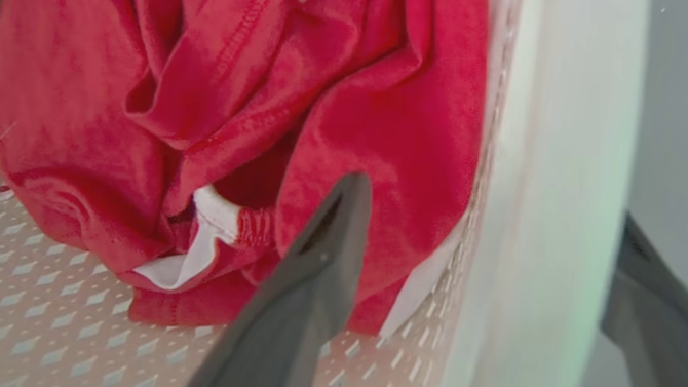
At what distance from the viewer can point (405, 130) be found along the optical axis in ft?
0.592

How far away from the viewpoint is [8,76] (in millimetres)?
216

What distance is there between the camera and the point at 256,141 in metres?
0.194

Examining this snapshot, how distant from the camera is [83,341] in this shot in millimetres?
223

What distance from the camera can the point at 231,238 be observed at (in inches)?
8.13

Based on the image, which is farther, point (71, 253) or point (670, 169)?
point (71, 253)

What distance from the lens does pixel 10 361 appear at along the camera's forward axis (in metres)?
0.212

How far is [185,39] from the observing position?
0.609 feet

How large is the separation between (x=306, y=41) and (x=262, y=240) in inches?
2.93

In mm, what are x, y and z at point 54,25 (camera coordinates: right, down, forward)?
(-104, -62, 206)

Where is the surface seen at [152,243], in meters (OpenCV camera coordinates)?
(-0.077, 0.020, 0.231)

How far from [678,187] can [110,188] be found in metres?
0.235

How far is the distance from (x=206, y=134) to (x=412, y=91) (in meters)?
0.076

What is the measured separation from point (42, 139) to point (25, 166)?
17 mm

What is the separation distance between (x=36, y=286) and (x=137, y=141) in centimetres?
8.2

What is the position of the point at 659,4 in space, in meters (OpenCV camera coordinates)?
(0.123, -0.075, 0.176)

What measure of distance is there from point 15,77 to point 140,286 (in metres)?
0.093

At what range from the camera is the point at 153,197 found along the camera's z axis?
228 mm

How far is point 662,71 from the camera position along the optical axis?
7.14 inches

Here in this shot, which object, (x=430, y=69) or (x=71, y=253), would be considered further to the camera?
(x=71, y=253)
